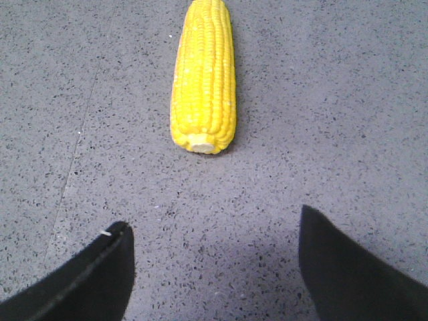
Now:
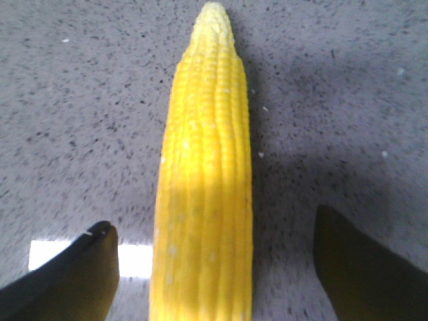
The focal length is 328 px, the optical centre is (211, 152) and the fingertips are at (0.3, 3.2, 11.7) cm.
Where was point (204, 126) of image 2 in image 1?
[204, 19]
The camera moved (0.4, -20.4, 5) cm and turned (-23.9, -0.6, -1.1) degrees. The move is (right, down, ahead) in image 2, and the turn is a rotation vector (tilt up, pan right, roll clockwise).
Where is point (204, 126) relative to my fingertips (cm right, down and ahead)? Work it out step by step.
Match in image 1: (204, 19)
Lens distortion: small
Without the rotation = (204, 19) rotated by (23.9, 0.6, 1.1) degrees = (211, -187)
Disparity in y = -187 - 126 = -313 px
Pixels from centre = -187 - 152 = -339 px
Depth = (focal length * move down - pixels from centre * move ahead) / disparity = (328 * (-20.4) - (-339) * 5) / (-313) = (-6691.2 - (-1695)) / (-313) = -4996.2 / (-313) = 16.0 cm
Right of the camera = (x - centre x) * depth / focal length = (204 - 211) * 16.0 / 328 = -0.3 cm
Down from the camera = (y - centre y) * depth / focal length = (126 - 152) * 16.0 / 328 = -1.3 cm
From the fingertips = (right, down, depth) - fingertips = (-0.3, -1.3, 16.0) - (0.3, 3.2, 11.7) = (-0.6, -4.5, 4.3) cm
Between the fingers? no
